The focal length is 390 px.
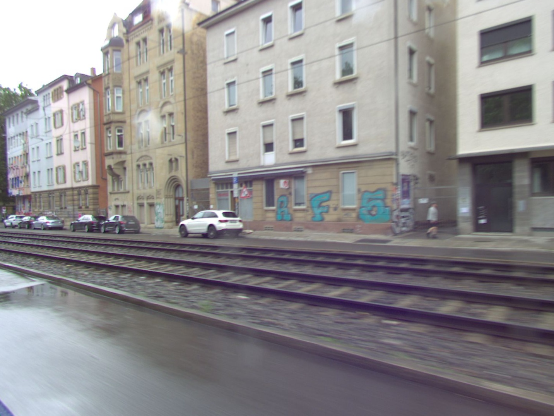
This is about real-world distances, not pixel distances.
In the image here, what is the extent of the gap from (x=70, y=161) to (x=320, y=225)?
118ft

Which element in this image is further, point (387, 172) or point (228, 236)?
point (228, 236)

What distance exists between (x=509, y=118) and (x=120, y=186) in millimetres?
33564

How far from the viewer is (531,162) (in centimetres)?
1667

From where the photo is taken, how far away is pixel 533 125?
16.6 m

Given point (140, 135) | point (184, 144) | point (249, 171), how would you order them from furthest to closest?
point (140, 135)
point (184, 144)
point (249, 171)

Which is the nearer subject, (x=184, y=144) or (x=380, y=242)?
(x=380, y=242)

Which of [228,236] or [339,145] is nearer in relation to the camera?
[339,145]

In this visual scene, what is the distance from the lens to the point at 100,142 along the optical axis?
43.2 metres

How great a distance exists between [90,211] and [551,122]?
4189cm

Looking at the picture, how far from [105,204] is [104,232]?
12754 mm

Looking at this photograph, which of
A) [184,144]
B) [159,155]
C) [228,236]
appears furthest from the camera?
[159,155]

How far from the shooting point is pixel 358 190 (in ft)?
67.0

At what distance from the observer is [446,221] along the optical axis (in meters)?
25.0

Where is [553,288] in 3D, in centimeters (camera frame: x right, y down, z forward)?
(486, 138, 656)

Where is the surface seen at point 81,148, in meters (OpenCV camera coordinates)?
(-21.55, -6.37, 43.79)

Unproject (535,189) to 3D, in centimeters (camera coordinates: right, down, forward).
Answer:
(1163, -81, 1684)

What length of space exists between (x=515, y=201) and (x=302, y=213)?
36.4 feet

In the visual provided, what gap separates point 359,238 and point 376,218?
53.2 inches

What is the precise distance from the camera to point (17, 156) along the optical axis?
62808 mm

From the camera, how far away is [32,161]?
5455cm

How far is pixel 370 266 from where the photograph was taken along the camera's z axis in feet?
29.5

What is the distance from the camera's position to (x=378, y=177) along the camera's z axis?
19611 millimetres
